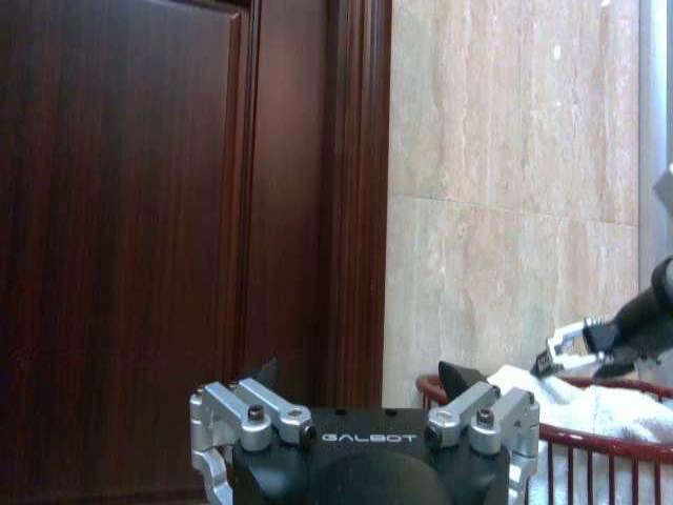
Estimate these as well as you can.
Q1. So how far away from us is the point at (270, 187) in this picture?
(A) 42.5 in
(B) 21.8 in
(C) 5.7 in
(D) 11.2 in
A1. (B) 21.8 in

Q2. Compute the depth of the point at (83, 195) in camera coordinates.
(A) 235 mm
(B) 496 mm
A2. (B) 496 mm

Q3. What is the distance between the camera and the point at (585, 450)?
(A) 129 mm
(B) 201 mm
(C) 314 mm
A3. (C) 314 mm

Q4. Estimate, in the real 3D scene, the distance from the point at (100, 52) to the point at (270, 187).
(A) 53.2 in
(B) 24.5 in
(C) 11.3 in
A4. (C) 11.3 in

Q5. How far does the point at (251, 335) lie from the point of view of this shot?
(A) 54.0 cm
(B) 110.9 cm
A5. (A) 54.0 cm

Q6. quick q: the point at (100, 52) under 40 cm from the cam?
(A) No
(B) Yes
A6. (A) No

